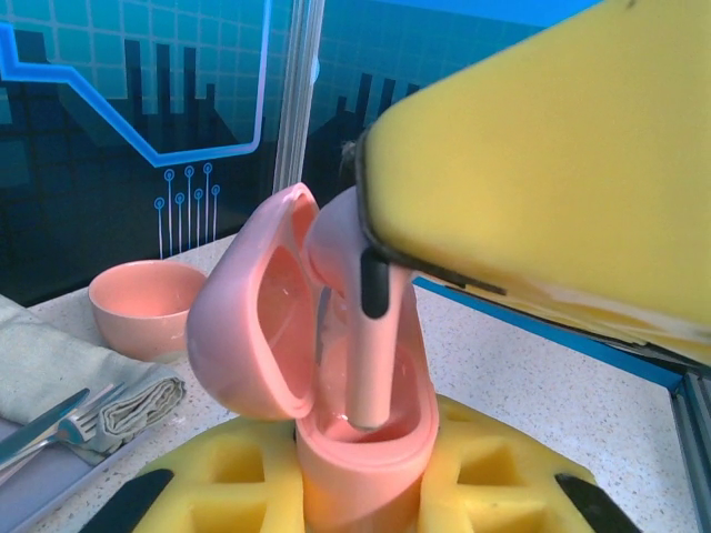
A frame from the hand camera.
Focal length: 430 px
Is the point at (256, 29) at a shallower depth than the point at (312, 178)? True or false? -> True
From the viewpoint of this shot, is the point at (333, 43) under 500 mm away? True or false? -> False
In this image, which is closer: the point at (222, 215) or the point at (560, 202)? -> point at (560, 202)
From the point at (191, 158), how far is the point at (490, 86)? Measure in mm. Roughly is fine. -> 666
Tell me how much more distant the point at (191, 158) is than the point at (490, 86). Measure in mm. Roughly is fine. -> 597
